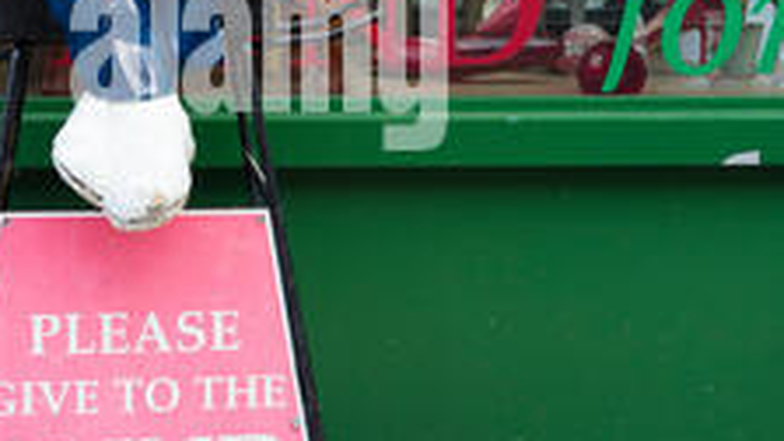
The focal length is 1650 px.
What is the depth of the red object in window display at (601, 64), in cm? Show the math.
Endpoints: (576, 68), (648, 68)
Actual size ~ 14.9 cm
Size in the image = 648 - 576 = 72 px
Depth = focal length * actual size / size in the image = 1650 * 14.9 / 72 = 341.5 cm
